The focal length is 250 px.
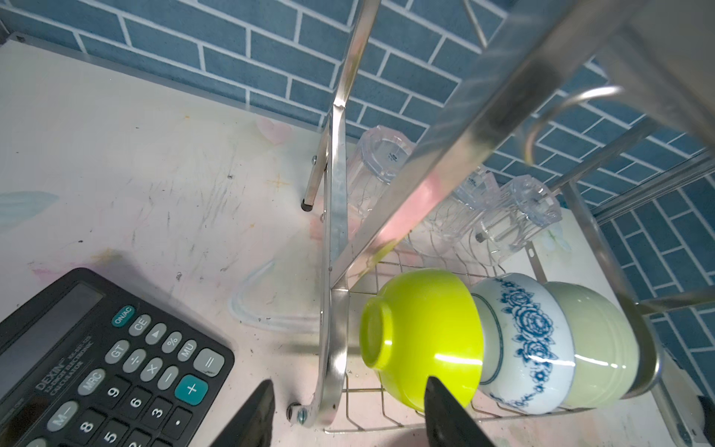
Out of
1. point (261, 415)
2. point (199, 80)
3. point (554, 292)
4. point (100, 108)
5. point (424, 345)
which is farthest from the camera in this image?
point (199, 80)

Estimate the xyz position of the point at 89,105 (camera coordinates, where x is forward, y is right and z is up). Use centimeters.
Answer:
(30.5, -31.4, 15.9)

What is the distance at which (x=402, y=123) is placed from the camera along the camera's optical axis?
1.474 ft

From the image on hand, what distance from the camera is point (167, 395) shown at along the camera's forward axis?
0.669 ft

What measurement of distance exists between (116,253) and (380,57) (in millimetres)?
392

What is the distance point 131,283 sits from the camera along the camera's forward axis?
241 mm

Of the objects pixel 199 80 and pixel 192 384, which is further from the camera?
pixel 199 80

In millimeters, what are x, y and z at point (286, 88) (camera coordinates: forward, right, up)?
(397, -98, 230)

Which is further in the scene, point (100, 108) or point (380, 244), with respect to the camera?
point (100, 108)

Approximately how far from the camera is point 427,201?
0.264 feet

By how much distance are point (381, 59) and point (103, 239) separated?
395 mm

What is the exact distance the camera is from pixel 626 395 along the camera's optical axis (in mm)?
240

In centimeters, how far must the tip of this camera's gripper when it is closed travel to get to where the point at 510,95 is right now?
9.6

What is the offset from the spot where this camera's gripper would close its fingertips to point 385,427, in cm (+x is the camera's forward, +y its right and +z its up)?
(16.8, 4.0, -12.8)

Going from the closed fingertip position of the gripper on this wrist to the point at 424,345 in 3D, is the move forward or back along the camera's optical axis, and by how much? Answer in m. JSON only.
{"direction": "forward", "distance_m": 0.071}

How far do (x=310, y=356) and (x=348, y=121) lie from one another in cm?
36.4

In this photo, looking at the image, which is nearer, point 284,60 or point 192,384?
point 192,384

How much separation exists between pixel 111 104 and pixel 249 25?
7.75 inches

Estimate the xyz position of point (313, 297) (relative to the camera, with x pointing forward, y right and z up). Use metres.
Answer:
(0.297, -0.041, -0.059)

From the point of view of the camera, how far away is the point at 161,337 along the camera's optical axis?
21.4 cm

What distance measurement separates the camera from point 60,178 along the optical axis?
0.260 metres

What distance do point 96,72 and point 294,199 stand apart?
0.296 metres

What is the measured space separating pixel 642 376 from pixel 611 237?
595 mm

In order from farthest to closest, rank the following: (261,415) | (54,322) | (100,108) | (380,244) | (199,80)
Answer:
(199,80) > (100,108) > (54,322) > (380,244) > (261,415)

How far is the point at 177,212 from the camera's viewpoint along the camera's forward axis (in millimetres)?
285

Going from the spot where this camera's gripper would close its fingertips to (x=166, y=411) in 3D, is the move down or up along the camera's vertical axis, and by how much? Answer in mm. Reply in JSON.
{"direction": "down", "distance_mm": 72}

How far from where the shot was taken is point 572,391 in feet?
0.676
